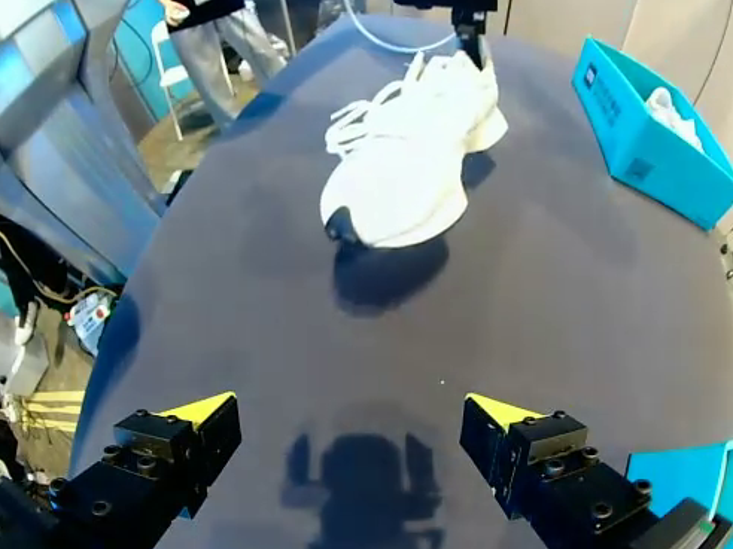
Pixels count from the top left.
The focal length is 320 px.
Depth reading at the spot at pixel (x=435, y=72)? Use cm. approximately 24.5 centimeters
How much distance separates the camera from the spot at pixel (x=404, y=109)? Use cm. approximately 22.1 centimeters
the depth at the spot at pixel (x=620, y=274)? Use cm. approximately 30.5 centimeters
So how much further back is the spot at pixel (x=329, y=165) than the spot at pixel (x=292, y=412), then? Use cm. approximately 13.4 centimeters
